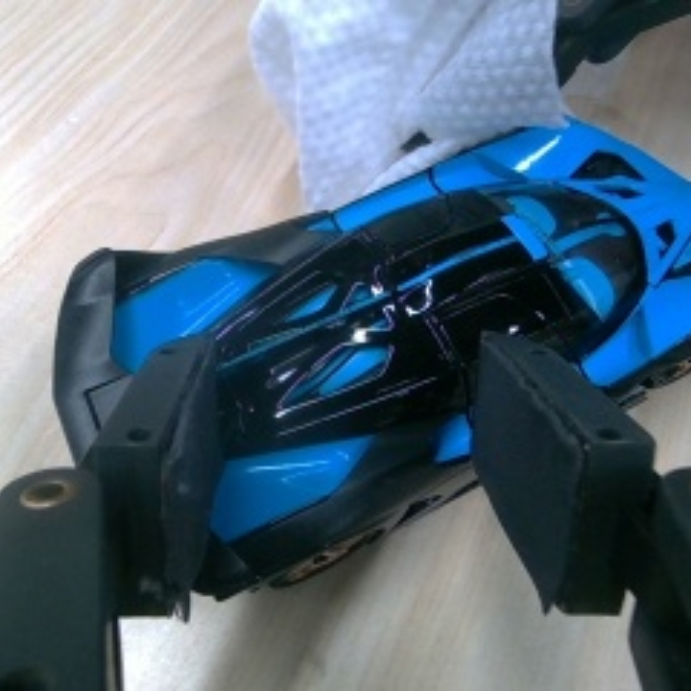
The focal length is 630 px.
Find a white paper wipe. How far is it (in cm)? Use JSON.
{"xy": [384, 70], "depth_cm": 13.9}
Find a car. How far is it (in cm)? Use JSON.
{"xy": [548, 240], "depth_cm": 10.6}
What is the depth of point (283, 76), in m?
0.147
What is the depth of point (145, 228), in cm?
16.6
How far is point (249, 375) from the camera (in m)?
0.095
